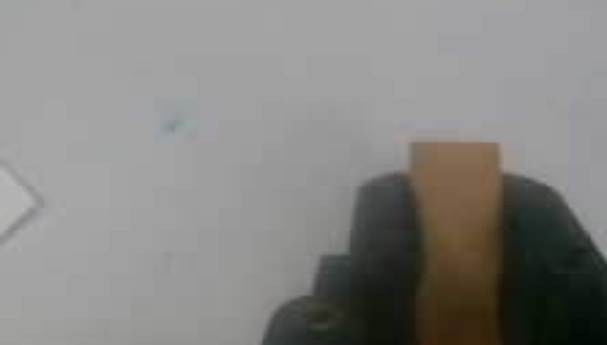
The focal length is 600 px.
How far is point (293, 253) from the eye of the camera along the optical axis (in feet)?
0.76

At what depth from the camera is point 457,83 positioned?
10.51 inches

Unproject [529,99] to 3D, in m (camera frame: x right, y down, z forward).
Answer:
(0.103, -0.034, 0.262)

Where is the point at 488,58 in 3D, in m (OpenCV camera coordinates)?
(0.087, -0.054, 0.274)

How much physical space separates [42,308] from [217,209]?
0.07 meters

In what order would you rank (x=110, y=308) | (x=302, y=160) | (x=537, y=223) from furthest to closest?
(x=302, y=160) > (x=110, y=308) > (x=537, y=223)

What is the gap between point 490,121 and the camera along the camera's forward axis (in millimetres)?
257

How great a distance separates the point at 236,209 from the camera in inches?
9.48

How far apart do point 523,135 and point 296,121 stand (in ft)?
0.33

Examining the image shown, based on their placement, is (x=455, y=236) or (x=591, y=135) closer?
(x=455, y=236)

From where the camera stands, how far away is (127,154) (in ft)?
0.83

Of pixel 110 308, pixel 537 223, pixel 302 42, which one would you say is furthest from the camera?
pixel 302 42

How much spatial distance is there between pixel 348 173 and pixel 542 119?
0.09m

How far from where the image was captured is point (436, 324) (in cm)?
9.5

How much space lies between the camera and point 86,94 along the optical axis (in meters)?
0.27

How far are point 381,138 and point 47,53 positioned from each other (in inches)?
5.87

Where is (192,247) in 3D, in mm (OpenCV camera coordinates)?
(-41, 29, 233)

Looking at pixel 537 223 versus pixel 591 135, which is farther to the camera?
pixel 591 135

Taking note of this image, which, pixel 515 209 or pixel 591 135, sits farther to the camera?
pixel 591 135

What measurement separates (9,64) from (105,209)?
3.33 inches

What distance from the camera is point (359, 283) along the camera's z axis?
0.08m

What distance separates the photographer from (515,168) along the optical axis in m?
0.24

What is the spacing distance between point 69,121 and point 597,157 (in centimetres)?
22.4
